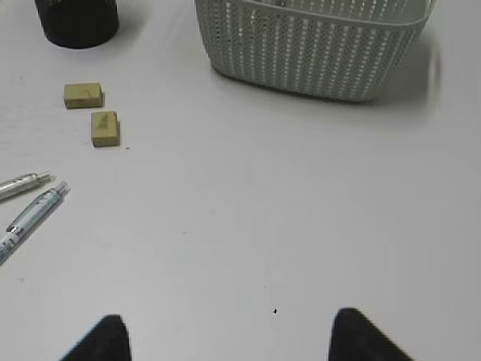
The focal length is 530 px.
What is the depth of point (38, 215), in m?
0.408
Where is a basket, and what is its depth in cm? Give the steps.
Position in the image: (337, 49)
Edge pixels: (206, 50), (406, 50)
Size in the image = 406 - 206 = 200 px
Actual size: about 17.7 cm
Distance = focal length * actual size / size in the image = 530 * 17.7 / 200 = 46.9 cm
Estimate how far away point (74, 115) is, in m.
0.478
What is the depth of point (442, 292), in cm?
38.2
